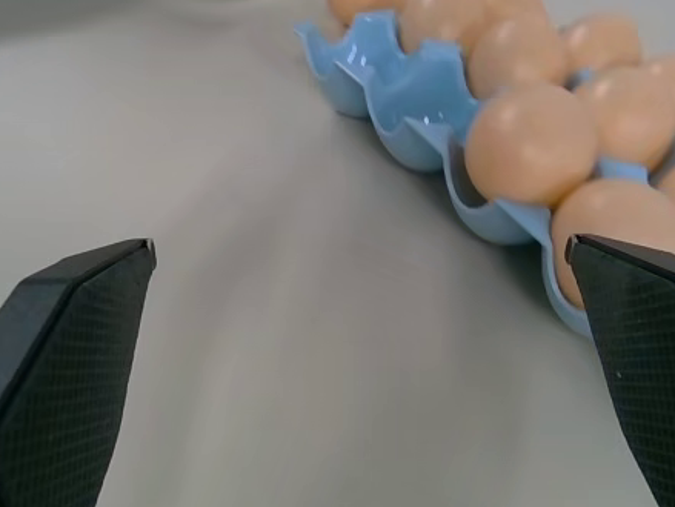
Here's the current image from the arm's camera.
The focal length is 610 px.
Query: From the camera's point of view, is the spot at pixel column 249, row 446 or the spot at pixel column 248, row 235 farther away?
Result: The spot at pixel column 248, row 235
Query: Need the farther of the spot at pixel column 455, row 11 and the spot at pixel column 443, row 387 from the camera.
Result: The spot at pixel column 455, row 11
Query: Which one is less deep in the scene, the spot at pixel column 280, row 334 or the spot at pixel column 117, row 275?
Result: The spot at pixel column 117, row 275
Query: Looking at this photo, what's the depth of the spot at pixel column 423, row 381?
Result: 17.7 centimeters
